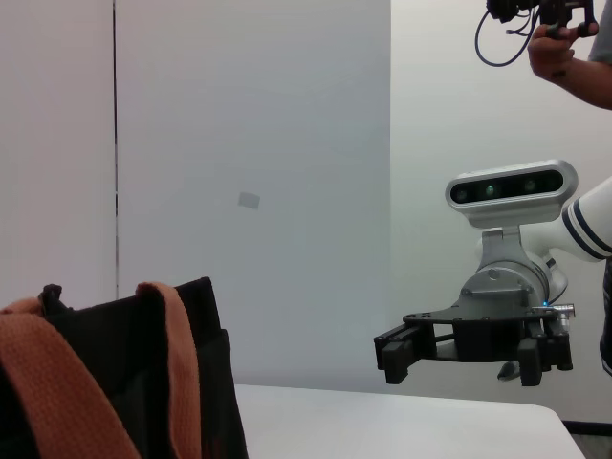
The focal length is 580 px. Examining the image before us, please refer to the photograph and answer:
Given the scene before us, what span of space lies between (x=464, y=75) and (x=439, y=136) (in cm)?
22.4

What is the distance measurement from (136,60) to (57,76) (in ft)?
0.495

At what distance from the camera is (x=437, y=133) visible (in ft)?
6.622

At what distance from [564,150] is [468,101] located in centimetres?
36.3

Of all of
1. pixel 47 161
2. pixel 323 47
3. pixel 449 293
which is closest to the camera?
pixel 47 161

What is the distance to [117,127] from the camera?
0.844 metres

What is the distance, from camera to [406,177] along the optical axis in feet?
6.637

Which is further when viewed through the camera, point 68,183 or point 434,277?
point 434,277

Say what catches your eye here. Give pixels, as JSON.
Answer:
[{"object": "bag", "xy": [191, 382]}]

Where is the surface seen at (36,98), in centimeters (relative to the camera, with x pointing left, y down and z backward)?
(30.2, -15.4, -67.6)

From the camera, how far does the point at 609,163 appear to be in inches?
78.16

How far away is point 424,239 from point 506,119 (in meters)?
0.495

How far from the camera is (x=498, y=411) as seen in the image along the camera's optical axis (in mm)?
744

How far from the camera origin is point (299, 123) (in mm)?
830

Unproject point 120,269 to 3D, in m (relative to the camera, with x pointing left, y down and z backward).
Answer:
(0.260, 0.054, -0.849)

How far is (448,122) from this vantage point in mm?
2016

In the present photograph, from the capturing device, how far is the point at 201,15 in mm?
835

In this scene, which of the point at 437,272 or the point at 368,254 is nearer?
the point at 368,254
